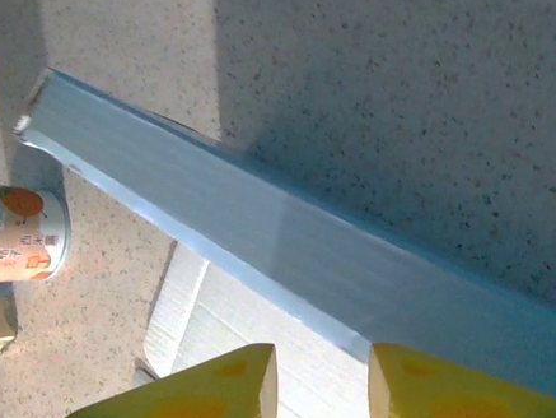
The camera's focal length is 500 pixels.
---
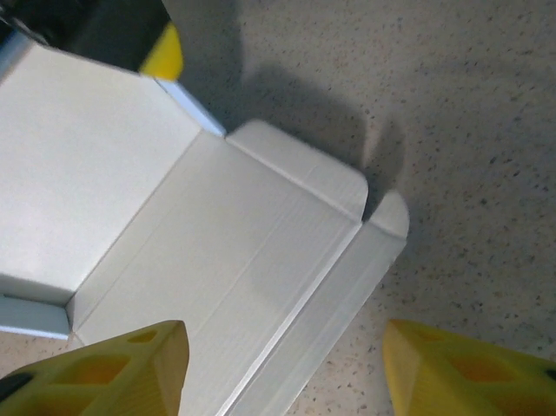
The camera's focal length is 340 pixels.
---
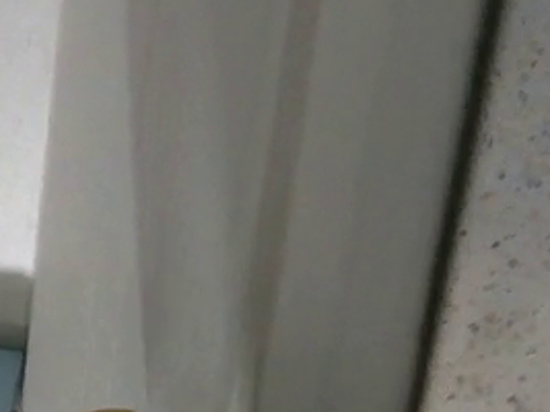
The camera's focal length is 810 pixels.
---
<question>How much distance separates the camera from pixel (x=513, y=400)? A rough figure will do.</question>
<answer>0.21 metres</answer>
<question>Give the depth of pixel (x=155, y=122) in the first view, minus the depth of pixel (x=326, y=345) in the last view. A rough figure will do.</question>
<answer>0.12 metres</answer>
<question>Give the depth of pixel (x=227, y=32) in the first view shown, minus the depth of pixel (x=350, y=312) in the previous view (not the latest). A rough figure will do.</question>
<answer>0.11 metres</answer>
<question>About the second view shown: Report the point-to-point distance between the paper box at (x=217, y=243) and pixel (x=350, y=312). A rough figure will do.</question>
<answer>0.10 metres</answer>
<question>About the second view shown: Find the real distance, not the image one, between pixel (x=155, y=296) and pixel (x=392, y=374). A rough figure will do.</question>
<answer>0.20 metres</answer>
